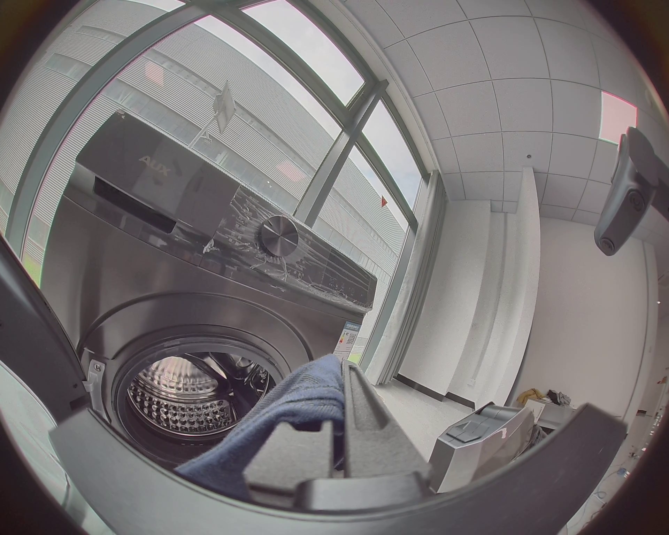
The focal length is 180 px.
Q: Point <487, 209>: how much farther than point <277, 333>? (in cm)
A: 172.1 cm.
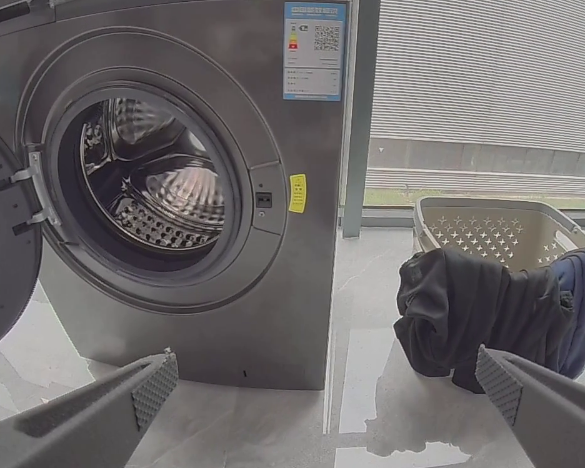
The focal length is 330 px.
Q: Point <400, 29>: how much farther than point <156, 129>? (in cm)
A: 23.5 cm.
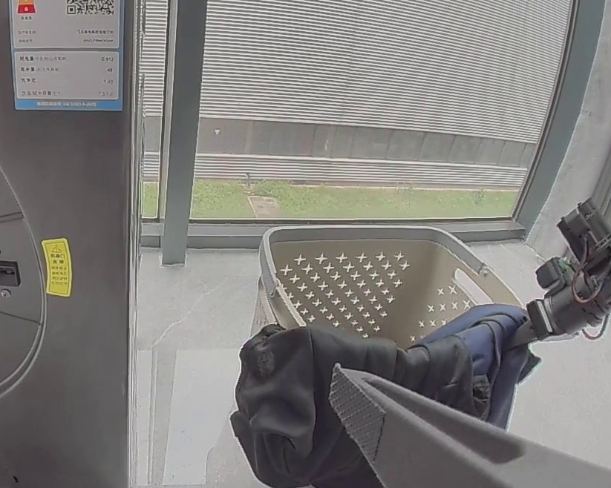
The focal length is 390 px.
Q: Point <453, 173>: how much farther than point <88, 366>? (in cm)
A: 117.2 cm.
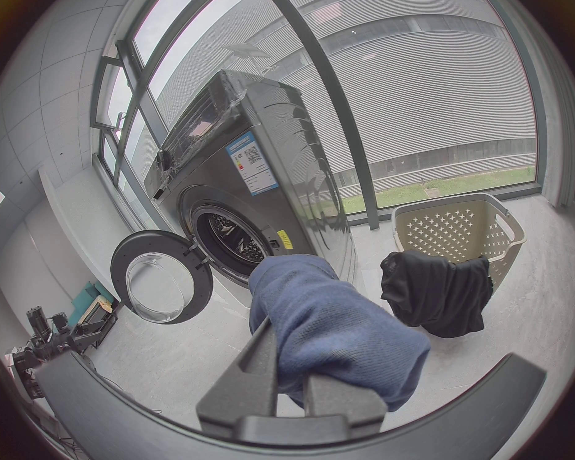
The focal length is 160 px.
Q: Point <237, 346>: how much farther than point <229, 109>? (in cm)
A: 46.7 cm.
